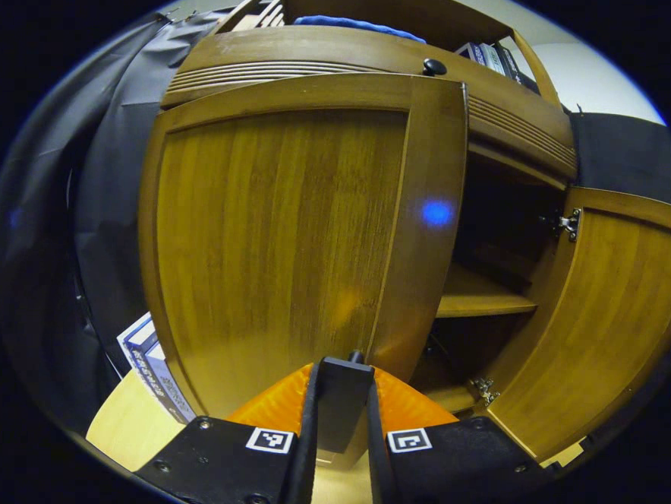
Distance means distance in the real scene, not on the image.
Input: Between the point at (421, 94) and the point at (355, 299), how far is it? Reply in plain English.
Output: Approximately 5.1 inches.
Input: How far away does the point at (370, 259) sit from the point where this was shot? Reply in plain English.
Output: The camera is 5.0 inches from the point at (370, 259).
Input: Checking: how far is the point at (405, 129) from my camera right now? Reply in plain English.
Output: Maybe 4.0 inches.
